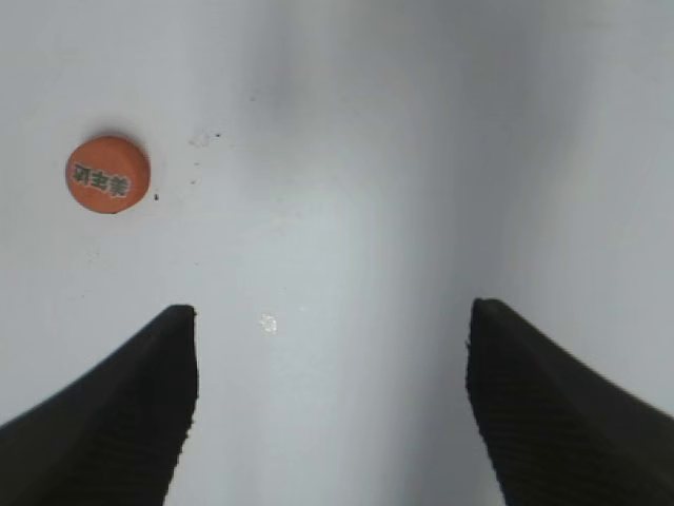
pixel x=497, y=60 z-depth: 181 mm.
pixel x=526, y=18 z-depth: 176 mm.
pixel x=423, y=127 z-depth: 190 mm.
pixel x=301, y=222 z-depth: 204 mm.
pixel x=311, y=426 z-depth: 235 mm.
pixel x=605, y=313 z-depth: 209 mm.
